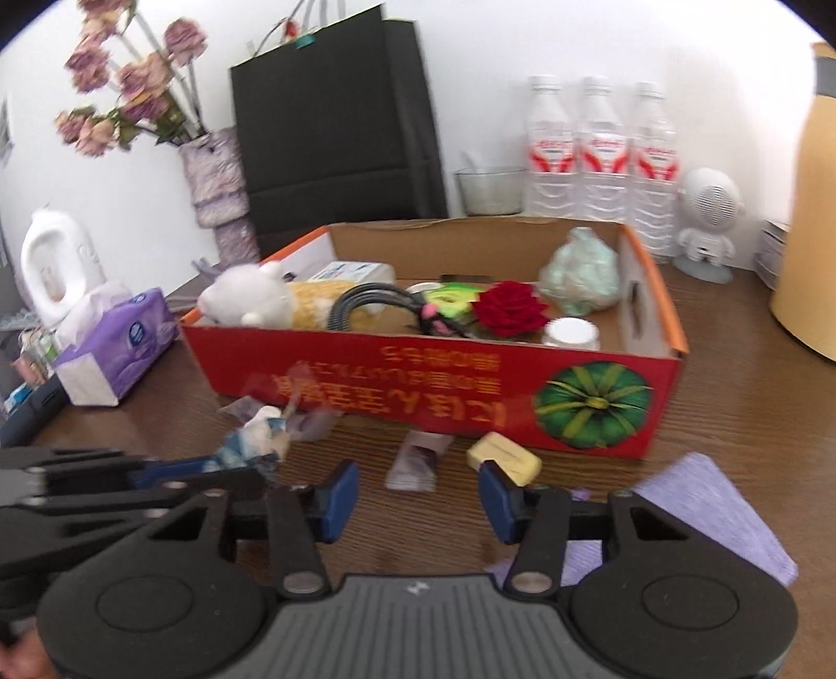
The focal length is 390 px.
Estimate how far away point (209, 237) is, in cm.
65.8
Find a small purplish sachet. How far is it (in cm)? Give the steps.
Location: (418, 459)
Edges: (396, 454), (436, 468)
Size in pixels = sqrt((436 - 396)**2 + (468 - 454)**2) = 42 px
Physical size ~ 2.4 cm
Distance from the camera = focal length * physical size / size in pixels = 390 * 2.4 / 42 = 22.3 cm
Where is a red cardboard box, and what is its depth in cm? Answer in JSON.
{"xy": [366, 376], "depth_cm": 21.5}
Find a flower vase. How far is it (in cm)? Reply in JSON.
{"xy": [215, 177], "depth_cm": 45.3}
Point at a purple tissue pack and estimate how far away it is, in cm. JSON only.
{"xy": [115, 350], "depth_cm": 30.1}
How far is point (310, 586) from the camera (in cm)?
5.4
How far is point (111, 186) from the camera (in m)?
0.652
